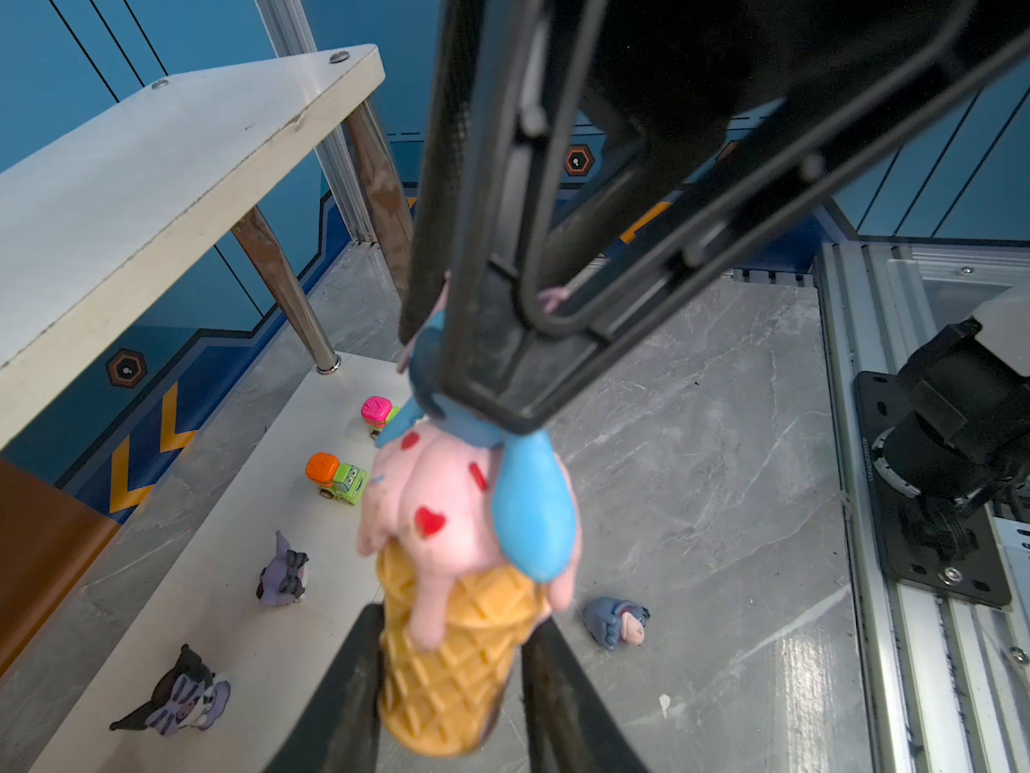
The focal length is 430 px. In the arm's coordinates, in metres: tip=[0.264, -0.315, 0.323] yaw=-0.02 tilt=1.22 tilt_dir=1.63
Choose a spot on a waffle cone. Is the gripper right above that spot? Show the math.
Waffle cone: at (445, 685)
Going straight down, the gripper lands at: (456, 623)
Offset right in the image: about 0.002 m
Offset up in the image: about -0.014 m
Image right, in the arm's axes = (cos(yaw), sin(yaw)) = (cos(-0.02), sin(-0.02)) = (1.000, -0.020)
Image up, in the arm's axes = (-sin(yaw), cos(yaw)) = (0.020, 1.000)
Move = offset right * image right + offset up * image up = 0.002 * (1.000, -0.020) + (-0.014) * (0.020, 1.000) = (0.002, -0.014) m
New position = tip + move = (0.264, -0.315) + (0.002, -0.014) = (0.266, -0.329) m
Length of the move = sqrt(0.002^2 + (-0.014)^2) = 0.014 m
Lined up (within 0.02 m)? 0.014 < 0.02, so yes
